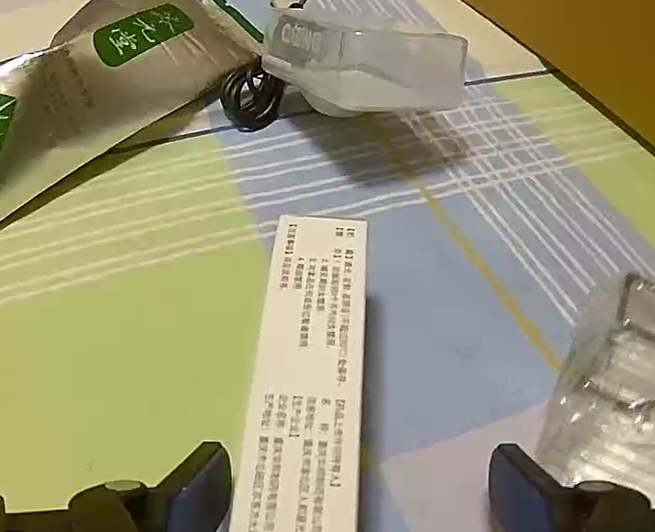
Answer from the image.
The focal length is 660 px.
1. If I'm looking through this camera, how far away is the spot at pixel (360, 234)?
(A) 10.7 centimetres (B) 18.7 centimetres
(B)
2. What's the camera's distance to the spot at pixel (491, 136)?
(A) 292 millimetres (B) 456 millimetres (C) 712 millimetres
(A)
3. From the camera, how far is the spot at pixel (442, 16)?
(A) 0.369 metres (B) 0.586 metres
(A)
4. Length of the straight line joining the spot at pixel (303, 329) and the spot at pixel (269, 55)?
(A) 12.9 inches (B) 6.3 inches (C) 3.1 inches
(B)
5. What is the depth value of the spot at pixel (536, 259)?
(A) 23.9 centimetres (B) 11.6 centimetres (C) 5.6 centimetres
(A)
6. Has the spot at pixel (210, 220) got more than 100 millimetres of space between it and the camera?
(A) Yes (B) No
(A)
